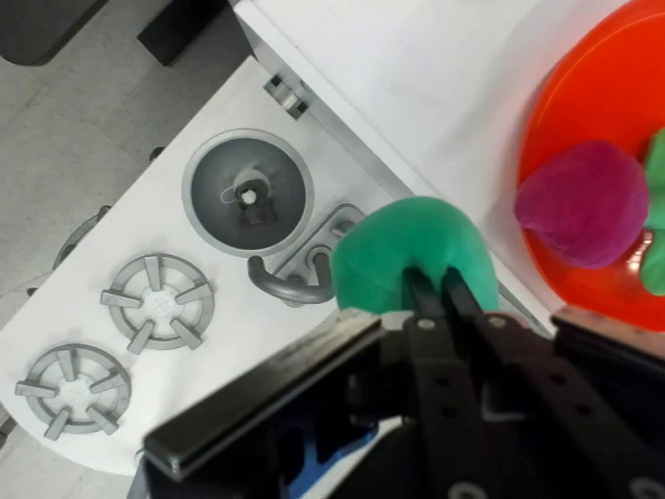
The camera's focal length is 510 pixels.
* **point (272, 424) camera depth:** 9.2 cm
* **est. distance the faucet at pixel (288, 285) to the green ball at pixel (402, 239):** 35.2 cm
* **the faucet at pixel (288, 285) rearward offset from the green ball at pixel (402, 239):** 34.3 cm
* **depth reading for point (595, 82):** 26.0 cm
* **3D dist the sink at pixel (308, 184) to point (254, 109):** 11.2 cm
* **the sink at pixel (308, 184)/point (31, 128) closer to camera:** The sink at pixel (308, 184)
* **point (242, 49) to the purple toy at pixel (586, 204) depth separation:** 77.7 cm
